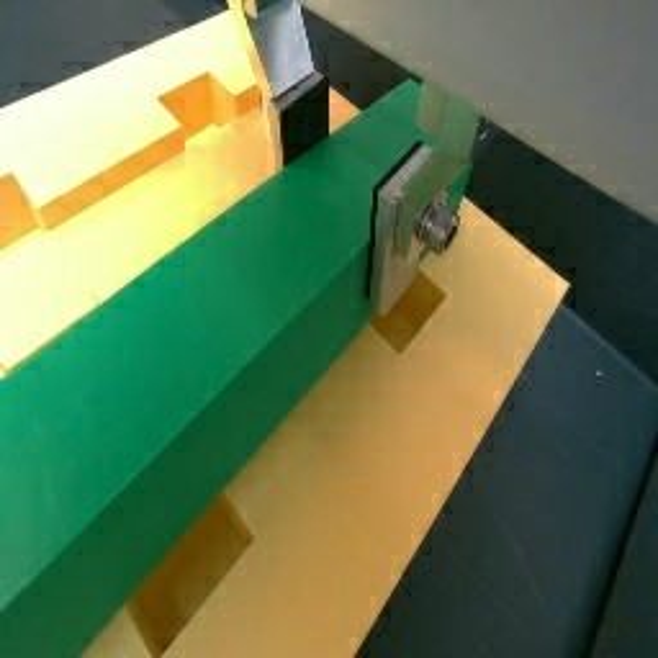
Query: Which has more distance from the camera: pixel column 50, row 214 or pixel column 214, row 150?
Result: pixel column 214, row 150
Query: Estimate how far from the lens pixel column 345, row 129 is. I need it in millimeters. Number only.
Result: 147
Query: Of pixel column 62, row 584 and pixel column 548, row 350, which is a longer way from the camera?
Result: pixel column 548, row 350
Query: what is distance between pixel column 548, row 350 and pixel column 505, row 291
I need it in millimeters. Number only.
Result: 81
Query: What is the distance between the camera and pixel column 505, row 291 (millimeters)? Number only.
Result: 168
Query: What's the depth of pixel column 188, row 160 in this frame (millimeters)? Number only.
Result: 199
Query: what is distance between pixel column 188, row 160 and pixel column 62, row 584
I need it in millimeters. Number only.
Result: 158
